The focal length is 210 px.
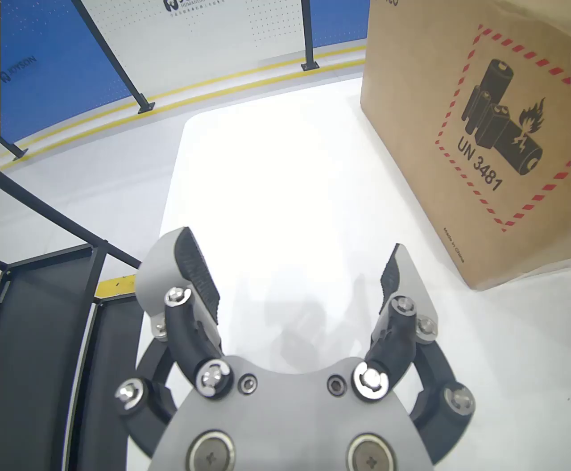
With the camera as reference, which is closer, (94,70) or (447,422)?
(447,422)

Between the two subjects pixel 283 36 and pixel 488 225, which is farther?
pixel 283 36

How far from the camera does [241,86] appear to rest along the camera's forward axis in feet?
5.708

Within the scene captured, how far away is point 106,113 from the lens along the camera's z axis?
5.916 ft

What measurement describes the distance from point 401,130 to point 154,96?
231.2 cm

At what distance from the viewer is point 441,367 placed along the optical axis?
7.4cm

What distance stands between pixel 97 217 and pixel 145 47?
4.349 ft

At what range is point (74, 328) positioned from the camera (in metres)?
0.403

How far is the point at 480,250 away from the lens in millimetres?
151

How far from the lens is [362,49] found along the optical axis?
1767 millimetres

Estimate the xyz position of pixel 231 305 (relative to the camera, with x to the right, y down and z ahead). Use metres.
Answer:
(-0.055, 0.065, 0.197)

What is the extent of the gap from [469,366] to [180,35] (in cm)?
224.2

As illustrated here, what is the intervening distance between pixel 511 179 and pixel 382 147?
0.184 metres

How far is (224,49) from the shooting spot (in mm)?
1589

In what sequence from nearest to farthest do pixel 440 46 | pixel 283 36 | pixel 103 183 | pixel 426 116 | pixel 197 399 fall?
pixel 197 399 < pixel 440 46 < pixel 426 116 < pixel 103 183 < pixel 283 36

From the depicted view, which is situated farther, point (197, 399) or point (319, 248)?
point (319, 248)

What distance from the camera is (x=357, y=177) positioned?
25.7cm

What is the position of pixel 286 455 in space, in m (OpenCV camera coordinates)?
(-0.001, 0.051, 0.046)

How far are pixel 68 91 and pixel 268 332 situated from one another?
2.597 meters

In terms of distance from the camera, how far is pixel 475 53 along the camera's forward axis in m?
0.112

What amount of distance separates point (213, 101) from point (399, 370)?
213.2 cm

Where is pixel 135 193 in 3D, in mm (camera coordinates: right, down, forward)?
(-935, -260, 1256)

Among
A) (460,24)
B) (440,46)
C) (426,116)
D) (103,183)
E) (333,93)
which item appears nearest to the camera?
(460,24)
